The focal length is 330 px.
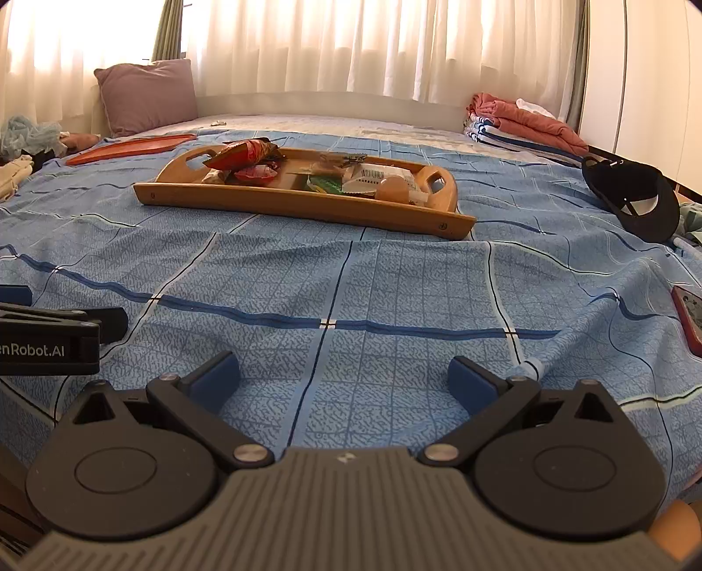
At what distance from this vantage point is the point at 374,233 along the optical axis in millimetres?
297

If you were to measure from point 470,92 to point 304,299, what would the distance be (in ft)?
5.811

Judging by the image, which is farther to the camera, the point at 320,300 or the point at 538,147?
the point at 538,147

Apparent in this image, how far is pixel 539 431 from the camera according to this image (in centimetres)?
5.6

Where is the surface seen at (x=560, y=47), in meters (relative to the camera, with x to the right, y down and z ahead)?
(1.192, -1.306, 1.185)

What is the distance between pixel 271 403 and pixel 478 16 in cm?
196.8

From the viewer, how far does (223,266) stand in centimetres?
21.5

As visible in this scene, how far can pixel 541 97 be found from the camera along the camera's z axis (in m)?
1.399

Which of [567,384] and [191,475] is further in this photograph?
[567,384]

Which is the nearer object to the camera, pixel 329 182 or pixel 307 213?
pixel 307 213

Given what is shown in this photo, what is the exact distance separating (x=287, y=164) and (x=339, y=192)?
0.635 ft

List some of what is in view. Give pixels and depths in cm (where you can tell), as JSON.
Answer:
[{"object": "white wrapped pack", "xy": [377, 175], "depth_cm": 34.9}, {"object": "green packet", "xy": [323, 183], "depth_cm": 33.7}, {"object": "red-cased phone", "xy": [689, 314]}, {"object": "wooden tray", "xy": [303, 204], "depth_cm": 30.7}, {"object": "black cap", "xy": [632, 198]}, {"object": "flat red tray", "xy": [132, 148]}]

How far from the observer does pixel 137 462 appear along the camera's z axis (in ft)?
0.148

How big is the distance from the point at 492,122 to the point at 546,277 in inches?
49.13

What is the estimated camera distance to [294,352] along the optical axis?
15.8 cm

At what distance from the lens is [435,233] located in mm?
304

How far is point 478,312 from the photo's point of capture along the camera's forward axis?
0.196m

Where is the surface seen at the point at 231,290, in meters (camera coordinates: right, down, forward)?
(-0.072, 0.006, 0.193)
